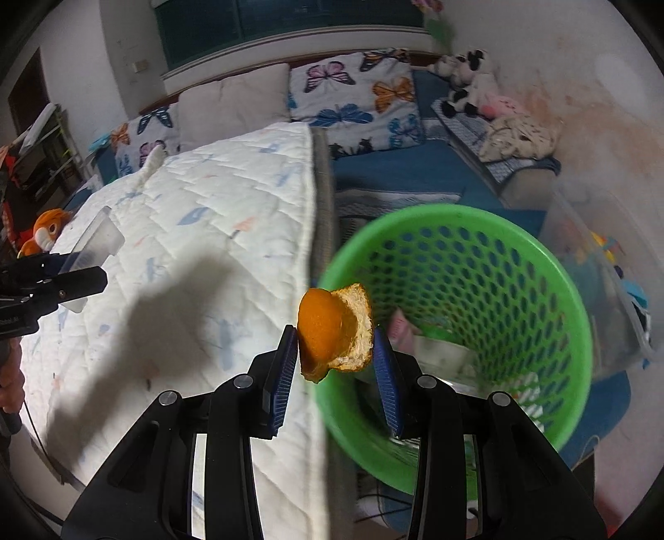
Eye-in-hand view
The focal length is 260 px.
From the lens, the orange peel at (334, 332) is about 10.9 cm away.
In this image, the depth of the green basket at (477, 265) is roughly 28.0 cm.
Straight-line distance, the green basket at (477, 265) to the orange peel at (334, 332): 24.8 cm.
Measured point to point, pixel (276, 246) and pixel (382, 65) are 106.4 cm apart.
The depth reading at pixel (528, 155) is 56.9 cm.
